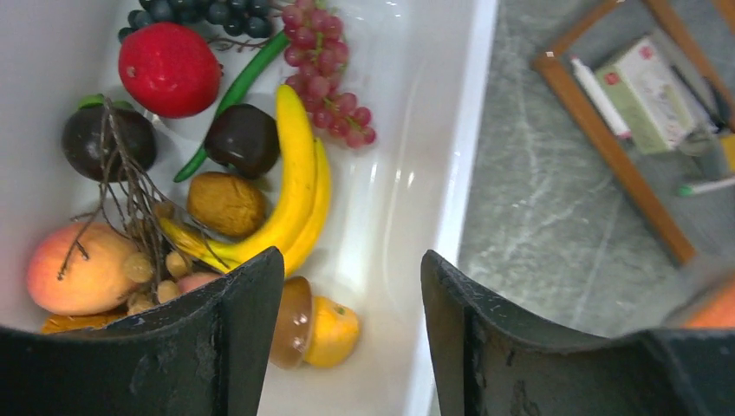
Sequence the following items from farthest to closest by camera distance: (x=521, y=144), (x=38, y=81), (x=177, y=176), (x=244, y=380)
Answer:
(x=521, y=144) > (x=177, y=176) > (x=38, y=81) > (x=244, y=380)

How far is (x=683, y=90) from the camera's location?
40.3 centimetres

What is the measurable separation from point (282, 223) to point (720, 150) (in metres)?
0.50

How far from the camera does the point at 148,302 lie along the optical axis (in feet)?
0.95

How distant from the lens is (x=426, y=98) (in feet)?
1.03

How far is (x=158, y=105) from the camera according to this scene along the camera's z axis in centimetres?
29.4

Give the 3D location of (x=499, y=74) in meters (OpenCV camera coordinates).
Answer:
(0.149, -0.153, 0.417)

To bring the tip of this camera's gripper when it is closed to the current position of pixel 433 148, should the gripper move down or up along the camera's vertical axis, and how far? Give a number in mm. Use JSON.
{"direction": "up", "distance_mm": 63}

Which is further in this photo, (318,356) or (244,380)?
(318,356)

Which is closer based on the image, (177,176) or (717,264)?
(177,176)

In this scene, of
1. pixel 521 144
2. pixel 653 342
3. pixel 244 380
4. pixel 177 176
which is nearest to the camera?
pixel 653 342

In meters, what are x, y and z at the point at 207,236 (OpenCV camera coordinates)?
(-0.143, 0.023, 0.336)

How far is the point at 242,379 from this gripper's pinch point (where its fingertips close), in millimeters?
63

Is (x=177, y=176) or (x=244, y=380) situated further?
(x=177, y=176)

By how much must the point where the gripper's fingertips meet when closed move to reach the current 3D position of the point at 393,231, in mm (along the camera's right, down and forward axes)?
(30, 2, 191)

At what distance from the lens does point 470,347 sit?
77mm

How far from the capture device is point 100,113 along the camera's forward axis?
0.925ft

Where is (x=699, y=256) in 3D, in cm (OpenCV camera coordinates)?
(39.3, 5.5, 43.6)

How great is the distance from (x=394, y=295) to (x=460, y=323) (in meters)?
0.22

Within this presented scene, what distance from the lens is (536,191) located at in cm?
42.2

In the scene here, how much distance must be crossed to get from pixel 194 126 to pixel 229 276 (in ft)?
0.93

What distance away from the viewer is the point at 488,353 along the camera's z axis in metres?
0.07

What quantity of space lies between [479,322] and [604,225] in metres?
0.45

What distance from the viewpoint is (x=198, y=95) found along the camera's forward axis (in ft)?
1.00

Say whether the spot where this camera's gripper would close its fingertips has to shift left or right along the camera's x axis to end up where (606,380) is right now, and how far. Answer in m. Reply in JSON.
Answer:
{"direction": "right", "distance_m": 0.031}

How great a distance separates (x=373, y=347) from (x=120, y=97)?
30.7 cm

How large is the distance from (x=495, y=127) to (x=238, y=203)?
28.3cm
